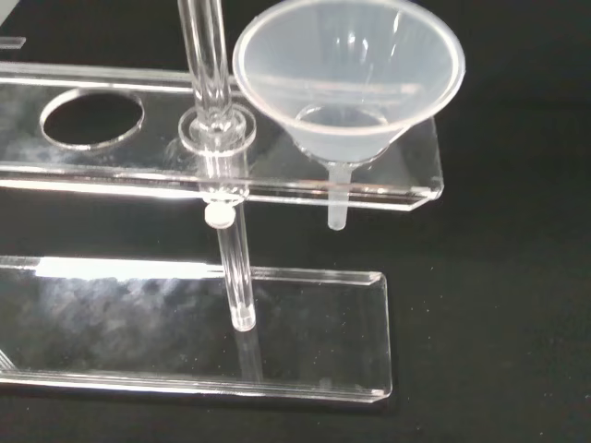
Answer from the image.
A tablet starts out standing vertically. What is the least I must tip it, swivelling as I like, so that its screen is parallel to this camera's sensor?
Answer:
approx. 49°
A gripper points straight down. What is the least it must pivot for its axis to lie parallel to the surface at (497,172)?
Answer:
approx. 90°
